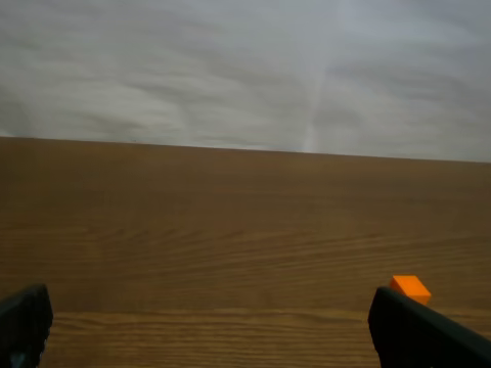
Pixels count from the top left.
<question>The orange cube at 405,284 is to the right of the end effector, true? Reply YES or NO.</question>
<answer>YES.</answer>
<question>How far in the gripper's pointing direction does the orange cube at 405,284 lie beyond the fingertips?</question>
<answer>Around 19.0 cm.</answer>
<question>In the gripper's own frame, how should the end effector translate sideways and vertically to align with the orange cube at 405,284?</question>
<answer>18.6 cm right; 16.1 cm down.</answer>
